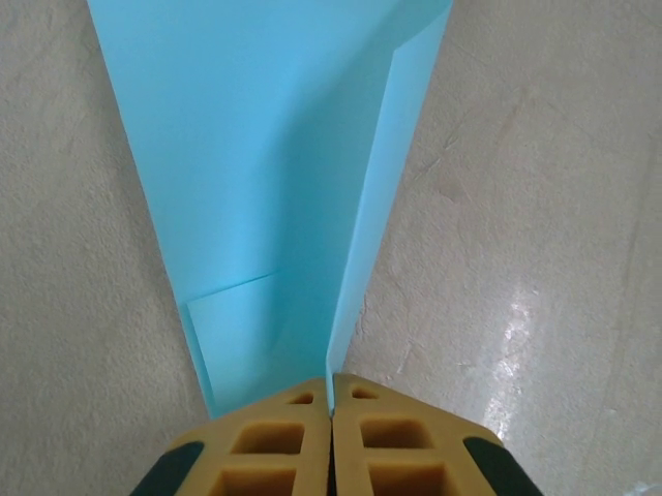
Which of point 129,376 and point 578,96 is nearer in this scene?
point 129,376

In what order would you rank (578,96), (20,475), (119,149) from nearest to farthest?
(20,475) < (119,149) < (578,96)

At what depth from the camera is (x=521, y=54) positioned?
13.5 centimetres

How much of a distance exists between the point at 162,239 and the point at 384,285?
0.194 ft

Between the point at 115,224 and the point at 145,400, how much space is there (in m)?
0.045

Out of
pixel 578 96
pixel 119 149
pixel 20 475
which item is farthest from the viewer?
pixel 578 96

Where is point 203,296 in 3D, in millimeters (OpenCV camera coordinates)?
(-31, 13, 101)

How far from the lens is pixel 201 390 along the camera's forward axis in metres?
0.095

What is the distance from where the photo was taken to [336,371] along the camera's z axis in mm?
99

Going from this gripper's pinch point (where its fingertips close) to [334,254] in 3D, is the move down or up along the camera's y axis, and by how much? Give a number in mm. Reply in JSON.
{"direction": "up", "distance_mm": 32}

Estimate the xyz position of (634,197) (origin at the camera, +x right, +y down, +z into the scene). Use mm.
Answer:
(95, -15, 123)

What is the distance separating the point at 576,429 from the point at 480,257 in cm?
4.9

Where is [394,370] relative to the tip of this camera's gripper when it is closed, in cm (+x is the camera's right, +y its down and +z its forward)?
(1.6, -0.3, 0.7)

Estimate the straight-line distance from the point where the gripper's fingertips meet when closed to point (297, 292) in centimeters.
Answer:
2.6

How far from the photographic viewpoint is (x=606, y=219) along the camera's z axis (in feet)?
0.394

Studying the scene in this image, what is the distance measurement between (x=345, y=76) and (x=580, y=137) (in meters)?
0.077

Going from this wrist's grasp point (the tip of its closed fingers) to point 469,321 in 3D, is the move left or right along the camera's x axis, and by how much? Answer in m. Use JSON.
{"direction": "right", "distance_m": 0.037}

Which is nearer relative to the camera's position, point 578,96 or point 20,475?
point 20,475

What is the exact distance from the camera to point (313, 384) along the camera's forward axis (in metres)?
0.085

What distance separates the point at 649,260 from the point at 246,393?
0.120 metres

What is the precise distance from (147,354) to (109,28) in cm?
9.7

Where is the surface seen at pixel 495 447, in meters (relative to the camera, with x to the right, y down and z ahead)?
(0.026, 0.031, 0.060)

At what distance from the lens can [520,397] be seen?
102 mm

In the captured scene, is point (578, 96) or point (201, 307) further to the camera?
point (578, 96)

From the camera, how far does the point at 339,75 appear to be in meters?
0.123

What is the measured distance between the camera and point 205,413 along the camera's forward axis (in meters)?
0.094

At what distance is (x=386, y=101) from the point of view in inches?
4.83
